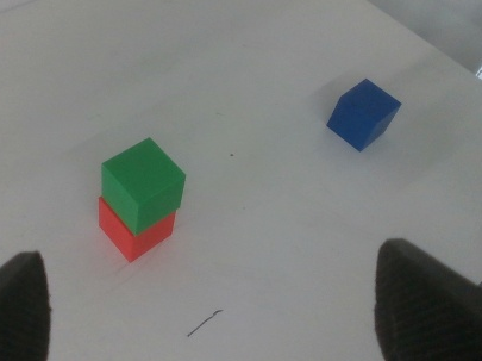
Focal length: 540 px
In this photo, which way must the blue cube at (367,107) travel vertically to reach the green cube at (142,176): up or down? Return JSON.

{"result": "down"}

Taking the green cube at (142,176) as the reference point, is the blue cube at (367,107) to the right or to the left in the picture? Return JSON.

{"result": "right"}

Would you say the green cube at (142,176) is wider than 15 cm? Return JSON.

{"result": false}

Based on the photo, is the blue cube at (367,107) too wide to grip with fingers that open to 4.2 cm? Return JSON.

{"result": true}

